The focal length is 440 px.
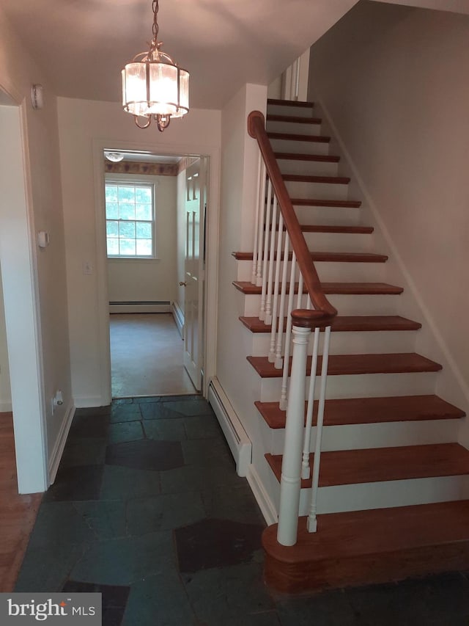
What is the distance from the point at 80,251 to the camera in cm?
327

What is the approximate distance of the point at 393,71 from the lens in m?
2.89

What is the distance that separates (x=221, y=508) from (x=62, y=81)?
265 cm

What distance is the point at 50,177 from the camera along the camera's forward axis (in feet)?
8.93

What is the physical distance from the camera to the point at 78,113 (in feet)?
10.2

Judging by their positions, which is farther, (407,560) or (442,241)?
(442,241)

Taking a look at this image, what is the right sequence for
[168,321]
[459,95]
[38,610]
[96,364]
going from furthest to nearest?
[168,321]
[96,364]
[459,95]
[38,610]

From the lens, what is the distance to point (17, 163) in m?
2.07

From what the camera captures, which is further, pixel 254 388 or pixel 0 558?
pixel 254 388

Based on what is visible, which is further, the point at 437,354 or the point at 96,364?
the point at 96,364

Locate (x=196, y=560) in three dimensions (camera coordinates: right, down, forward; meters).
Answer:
(-0.17, 1.10, 1.97)

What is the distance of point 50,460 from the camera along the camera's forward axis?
2.53m

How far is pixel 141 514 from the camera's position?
226 centimetres

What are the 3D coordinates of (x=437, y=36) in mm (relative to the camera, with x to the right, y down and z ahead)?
(1108, -1505, 2420)

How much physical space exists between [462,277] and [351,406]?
0.88 meters

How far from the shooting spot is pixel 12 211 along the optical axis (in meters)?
2.12

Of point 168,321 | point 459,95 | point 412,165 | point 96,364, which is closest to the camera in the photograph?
point 459,95

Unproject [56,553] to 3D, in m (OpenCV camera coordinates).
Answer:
(-0.79, 1.07, 1.97)

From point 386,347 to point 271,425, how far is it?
101 centimetres

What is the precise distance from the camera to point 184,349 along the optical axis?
4.63 m

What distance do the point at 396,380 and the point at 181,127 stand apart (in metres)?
2.33

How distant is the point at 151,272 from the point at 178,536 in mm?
5639

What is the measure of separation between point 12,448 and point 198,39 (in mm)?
2584
